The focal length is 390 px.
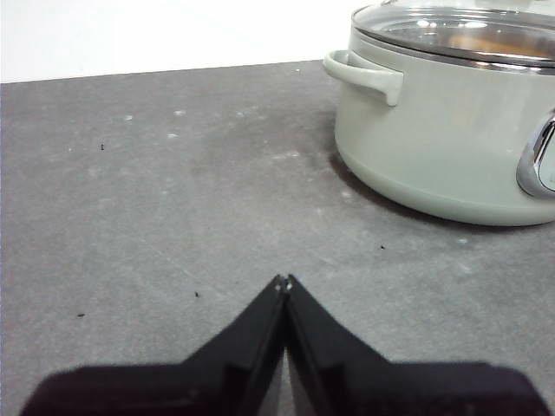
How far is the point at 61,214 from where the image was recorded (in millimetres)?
337

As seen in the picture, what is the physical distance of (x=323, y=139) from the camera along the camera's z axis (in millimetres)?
470

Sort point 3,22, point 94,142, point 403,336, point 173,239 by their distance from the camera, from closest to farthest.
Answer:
1. point 403,336
2. point 173,239
3. point 94,142
4. point 3,22

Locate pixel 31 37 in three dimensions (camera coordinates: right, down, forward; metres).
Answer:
(-0.381, -0.259, 0.596)

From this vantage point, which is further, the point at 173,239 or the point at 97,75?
the point at 97,75

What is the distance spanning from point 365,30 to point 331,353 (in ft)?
0.95

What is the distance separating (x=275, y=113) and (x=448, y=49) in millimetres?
298

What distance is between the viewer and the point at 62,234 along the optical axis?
315 millimetres

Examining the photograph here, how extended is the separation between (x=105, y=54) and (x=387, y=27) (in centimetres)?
47.4

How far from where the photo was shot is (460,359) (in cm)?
23.2

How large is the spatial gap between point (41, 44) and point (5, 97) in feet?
0.35

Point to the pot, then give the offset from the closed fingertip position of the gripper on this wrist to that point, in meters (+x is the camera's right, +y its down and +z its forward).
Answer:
(451, 130), offset (0.118, -0.082, 0.145)

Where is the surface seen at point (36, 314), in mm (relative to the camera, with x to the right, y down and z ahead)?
(-157, 67, 252)

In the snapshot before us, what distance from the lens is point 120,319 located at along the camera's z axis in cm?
25.0

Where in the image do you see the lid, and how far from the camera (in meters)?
(472, 32), 0.416 meters

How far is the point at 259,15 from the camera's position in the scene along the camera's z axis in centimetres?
68.8

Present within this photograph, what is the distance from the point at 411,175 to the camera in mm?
311

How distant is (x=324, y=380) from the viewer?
0.07 m
